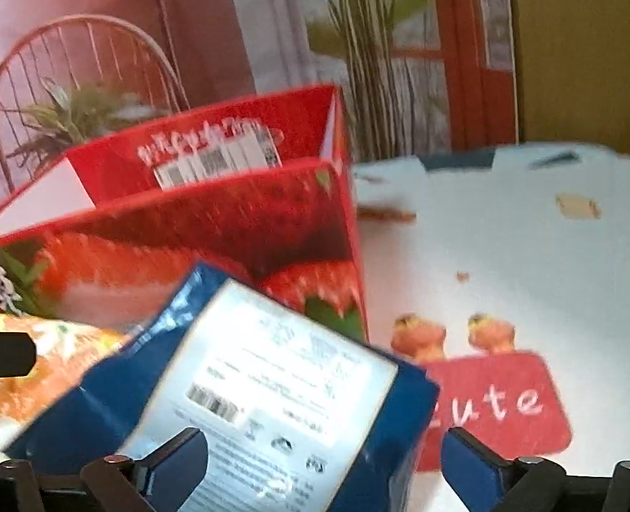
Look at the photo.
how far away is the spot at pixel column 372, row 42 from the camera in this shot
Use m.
0.638 meters
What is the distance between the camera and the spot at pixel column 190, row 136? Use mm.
458 millimeters
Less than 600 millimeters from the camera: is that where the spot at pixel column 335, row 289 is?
Yes
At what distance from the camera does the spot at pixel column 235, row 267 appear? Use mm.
266 millimeters
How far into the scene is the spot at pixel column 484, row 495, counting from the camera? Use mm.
92 millimeters
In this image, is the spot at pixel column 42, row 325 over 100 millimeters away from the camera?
Yes
